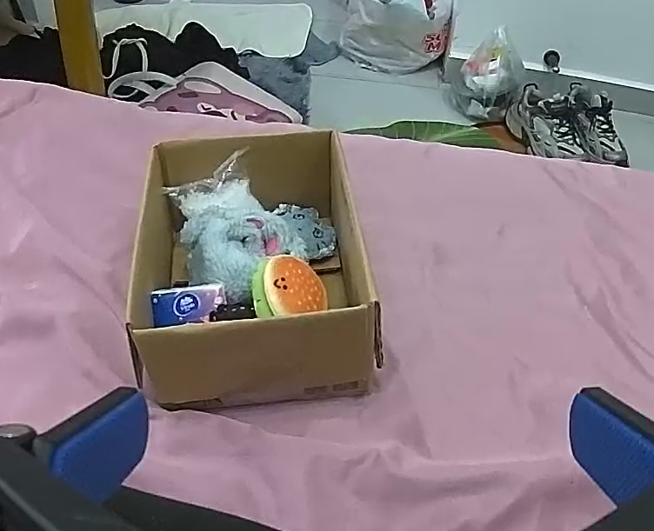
pink bed in frame ... True.
the tissue pack z distance from camera ... 42.2 cm.
grey-blue plush in frame ... True.
the cardboard box at (253, 355) z-depth ... 38.6 cm.
the spot at (593, 345) z distance from camera ... 47.7 cm.
straight-line distance the spot at (643, 440) to the spot at (332, 271) ... 42.0 cm.
